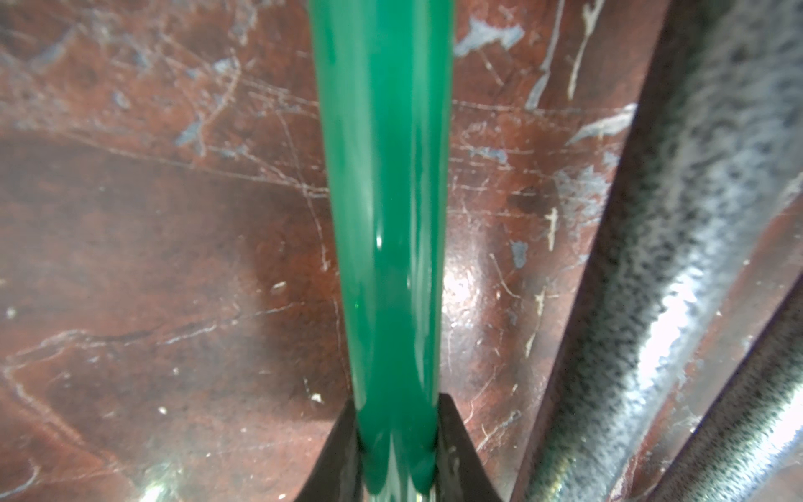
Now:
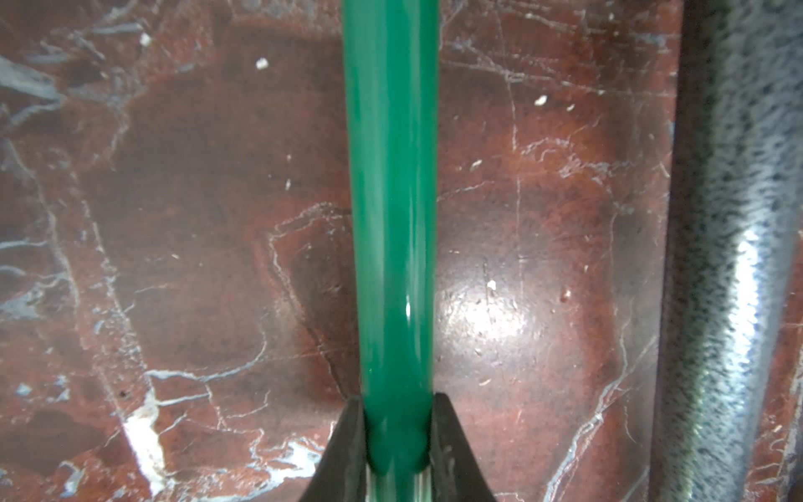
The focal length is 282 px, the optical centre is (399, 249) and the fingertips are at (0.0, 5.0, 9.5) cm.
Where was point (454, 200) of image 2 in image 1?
[256, 323]
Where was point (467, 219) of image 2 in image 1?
[276, 340]
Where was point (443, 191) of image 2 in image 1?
[240, 314]
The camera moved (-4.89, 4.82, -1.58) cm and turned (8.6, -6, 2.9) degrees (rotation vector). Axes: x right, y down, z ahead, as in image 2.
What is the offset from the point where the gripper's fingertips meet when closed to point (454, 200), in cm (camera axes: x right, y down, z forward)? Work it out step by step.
Match in image 1: (256, 323)
Lens distortion: small
Without the rotation = (256, 323) rotated by (-8.6, 6, -2.9) degrees = (290, 372)
Disparity in y = 372 - 200 = 172 px
Pixels from centre = 372 - 249 = 123 px
Depth = (focal length * move down - pixels from centre * move ahead) / disparity = (282 * 4.82 - 123 * (-1.58)) / 172 = (1359.24 - (-194.34)) / 172 = 1553.58 / 172 = 9.0 cm
Right of the camera = (x - centre x) * depth / focal length = (454 - 399) * 9.0 / 282 = 1.8 cm
Down from the camera = (y - centre y) * depth / focal length = (200 - 249) * 9.0 / 282 = -1.6 cm
From the fingertips = (right, down, depth) - fingertips = (1.8, -1.6, 9.0) - (0.0, 5.0, 9.5) = (1.8, -6.6, -0.5) cm
Would closing now pinch that exact spot? no
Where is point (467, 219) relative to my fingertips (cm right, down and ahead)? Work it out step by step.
Match in image 1: (276, 340)
Lens distortion: small
Without the rotation = (276, 340) rotated by (-8.6, 6, -2.9) degrees = (309, 390)
Disparity in y = 390 - 219 = 171 px
Pixels from centre = 390 - 249 = 141 px
Depth = (focal length * move down - pixels from centre * move ahead) / disparity = (282 * 4.82 - 141 * (-1.58)) / 171 = (1359.24 - (-222.78)) / 171 = 1582.02 / 171 = 9.3 cm
Right of the camera = (x - centre x) * depth / focal length = (467 - 399) * 9.3 / 282 = 2.2 cm
Down from the camera = (y - centre y) * depth / focal length = (219 - 249) * 9.3 / 282 = -1.0 cm
From the fingertips = (right, down, depth) - fingertips = (2.2, -1.0, 9.3) - (0.0, 5.0, 9.5) = (2.2, -6.0, -0.2) cm
Would closing now pinch that exact spot? no
